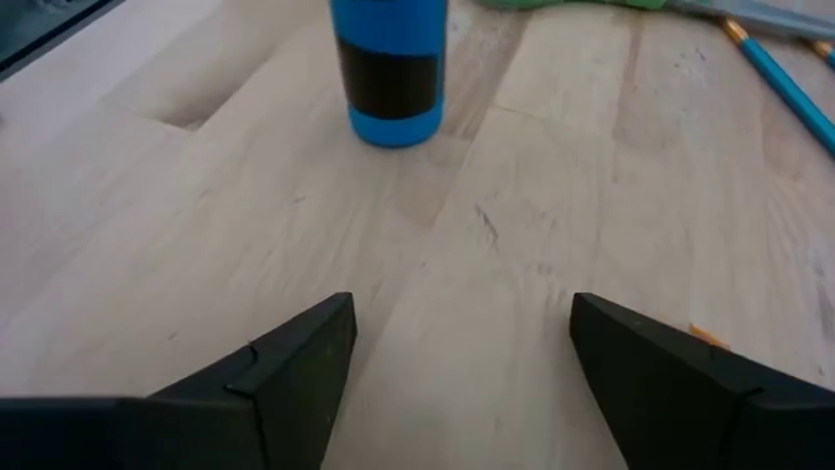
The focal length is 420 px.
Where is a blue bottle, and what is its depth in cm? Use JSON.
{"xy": [389, 30], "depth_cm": 11.1}
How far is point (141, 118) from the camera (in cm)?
15.5
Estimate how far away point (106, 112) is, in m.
0.157
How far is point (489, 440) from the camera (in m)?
0.097
